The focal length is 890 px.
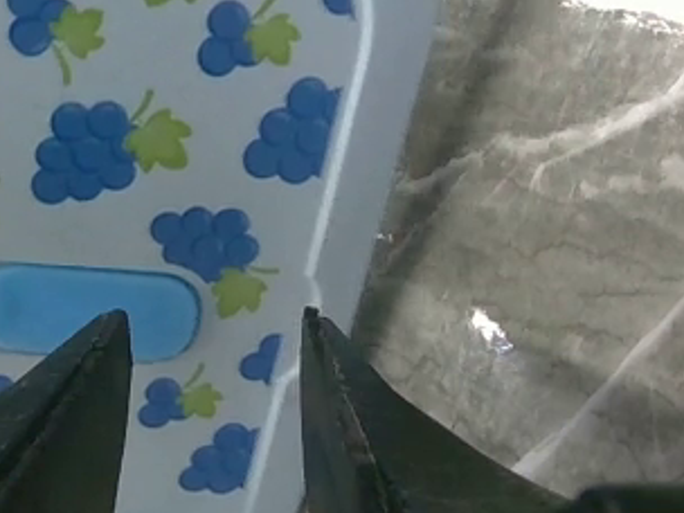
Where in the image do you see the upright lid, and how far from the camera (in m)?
(113, 97), 0.137 m

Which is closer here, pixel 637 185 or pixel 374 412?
pixel 374 412

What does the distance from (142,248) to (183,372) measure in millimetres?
29

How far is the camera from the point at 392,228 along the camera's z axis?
0.180 meters

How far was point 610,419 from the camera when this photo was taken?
153mm

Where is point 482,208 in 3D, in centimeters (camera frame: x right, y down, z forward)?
(2.5, -0.9, 16.6)

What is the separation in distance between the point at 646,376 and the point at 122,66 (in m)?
0.097

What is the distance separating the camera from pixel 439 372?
175mm

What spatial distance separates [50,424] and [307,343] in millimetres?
50

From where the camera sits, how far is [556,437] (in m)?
0.160

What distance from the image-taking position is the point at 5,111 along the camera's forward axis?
13.4 cm

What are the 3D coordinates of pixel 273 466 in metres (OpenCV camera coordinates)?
(-0.015, 0.044, 0.186)

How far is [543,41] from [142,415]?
0.101 m

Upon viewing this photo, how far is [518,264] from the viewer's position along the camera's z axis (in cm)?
16.2

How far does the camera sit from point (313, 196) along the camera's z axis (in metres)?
0.155

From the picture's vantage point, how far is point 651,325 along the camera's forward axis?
5.82 inches

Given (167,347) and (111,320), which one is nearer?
(111,320)
